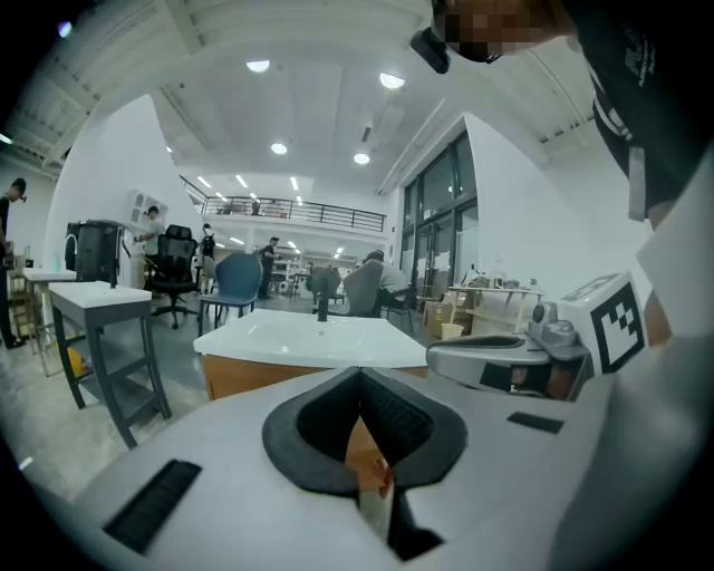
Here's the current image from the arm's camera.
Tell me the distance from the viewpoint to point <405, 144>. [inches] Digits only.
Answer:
158.9
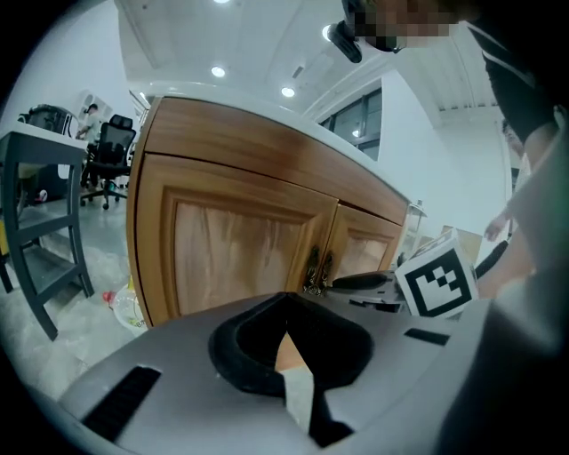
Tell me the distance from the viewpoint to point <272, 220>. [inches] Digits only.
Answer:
7.1
